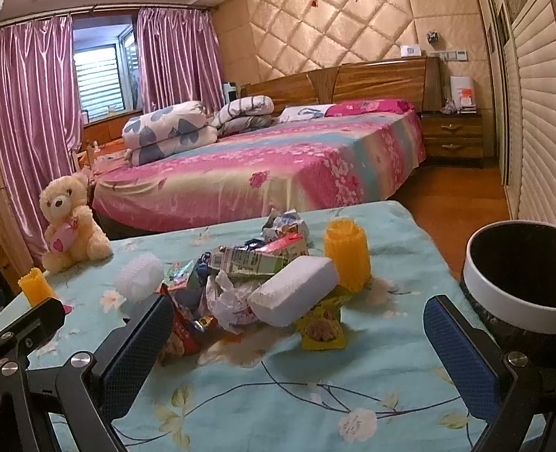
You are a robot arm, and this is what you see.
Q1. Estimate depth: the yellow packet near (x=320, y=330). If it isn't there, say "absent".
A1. 0.25 m.

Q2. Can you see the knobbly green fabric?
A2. No.

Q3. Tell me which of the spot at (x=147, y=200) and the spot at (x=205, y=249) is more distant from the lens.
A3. The spot at (x=147, y=200).

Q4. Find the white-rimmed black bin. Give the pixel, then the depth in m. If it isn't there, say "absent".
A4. (x=538, y=284), 0.27 m

